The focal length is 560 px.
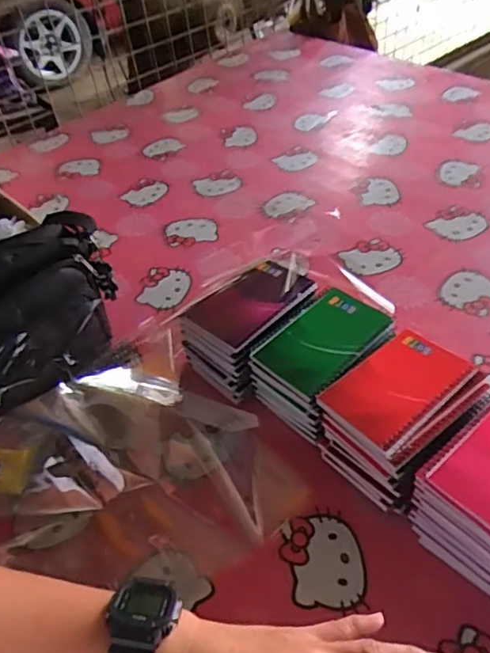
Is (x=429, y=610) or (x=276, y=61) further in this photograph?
(x=276, y=61)

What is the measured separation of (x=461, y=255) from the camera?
0.77 metres

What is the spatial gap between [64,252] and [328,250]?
1.214ft

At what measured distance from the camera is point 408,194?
34.99 inches

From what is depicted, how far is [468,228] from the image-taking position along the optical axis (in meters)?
0.81

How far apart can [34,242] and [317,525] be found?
410 mm

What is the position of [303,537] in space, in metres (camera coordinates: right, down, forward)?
(0.054, 0.194, 0.518)

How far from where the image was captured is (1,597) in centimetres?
34.3

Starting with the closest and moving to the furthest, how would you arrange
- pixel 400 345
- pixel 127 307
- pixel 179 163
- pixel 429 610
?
pixel 429 610 < pixel 400 345 < pixel 127 307 < pixel 179 163

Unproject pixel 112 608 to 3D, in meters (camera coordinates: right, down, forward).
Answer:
(-0.079, 0.168, 0.338)

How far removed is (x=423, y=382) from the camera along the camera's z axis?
1.695 feet

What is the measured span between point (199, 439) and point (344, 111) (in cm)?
79.4

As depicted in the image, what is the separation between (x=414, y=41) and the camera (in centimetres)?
196.9

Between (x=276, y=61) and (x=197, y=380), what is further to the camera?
(x=276, y=61)

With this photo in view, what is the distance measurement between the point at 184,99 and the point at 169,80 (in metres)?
0.11

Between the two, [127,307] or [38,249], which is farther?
[127,307]

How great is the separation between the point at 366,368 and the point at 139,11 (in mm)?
1145

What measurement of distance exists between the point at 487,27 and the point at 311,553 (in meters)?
2.36

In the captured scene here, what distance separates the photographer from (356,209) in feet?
2.87

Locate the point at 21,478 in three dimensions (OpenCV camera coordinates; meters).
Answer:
(-0.225, 0.153, 0.570)

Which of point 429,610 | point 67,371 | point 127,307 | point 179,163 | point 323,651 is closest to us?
point 323,651

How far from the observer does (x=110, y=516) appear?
549 mm

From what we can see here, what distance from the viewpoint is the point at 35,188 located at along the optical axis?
981mm
